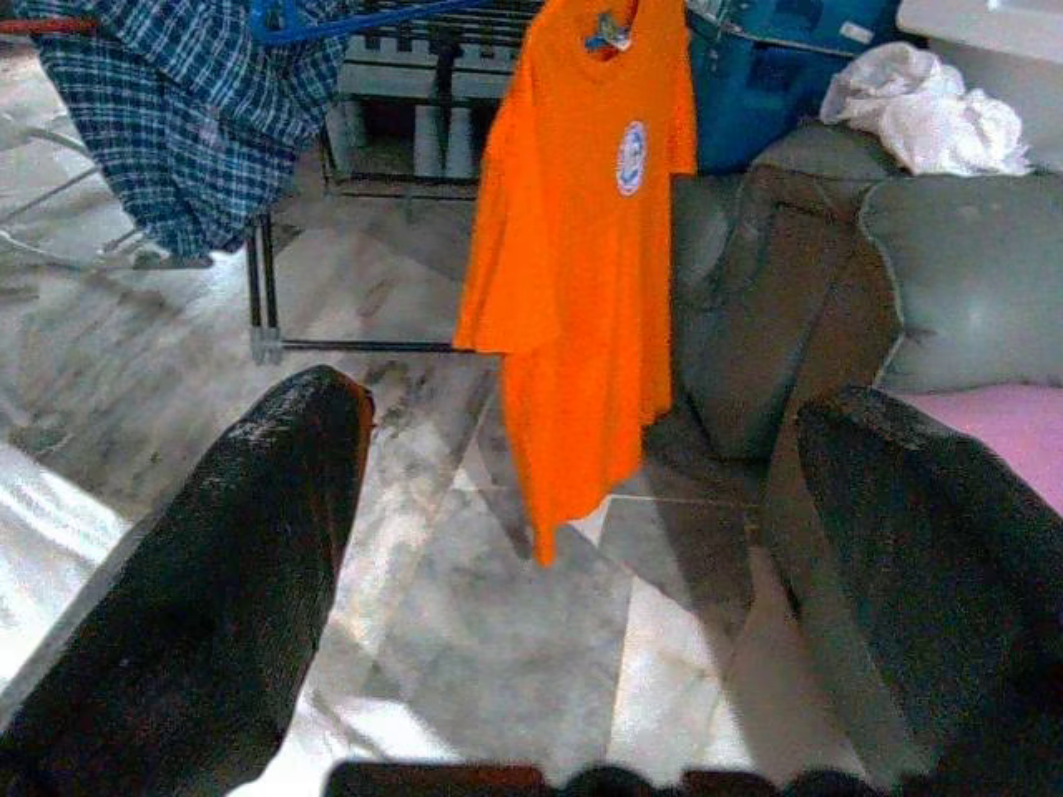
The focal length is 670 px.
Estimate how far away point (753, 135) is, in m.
0.880
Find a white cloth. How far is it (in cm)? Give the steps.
Location: (942, 128)
Edge pixels: (846, 69), (1026, 172)
Size in the image = sqrt((1026 - 846)^2 + (172 - 69)^2) = 207 px
Real size ≈ 21.8 cm
Distance from the camera = focal length * real size / size in the image = 670 * 21.8 / 207 = 70.6 cm
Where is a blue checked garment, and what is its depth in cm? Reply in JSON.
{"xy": [196, 117], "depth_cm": 58.8}
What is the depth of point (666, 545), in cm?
92.3
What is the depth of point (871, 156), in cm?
71.2
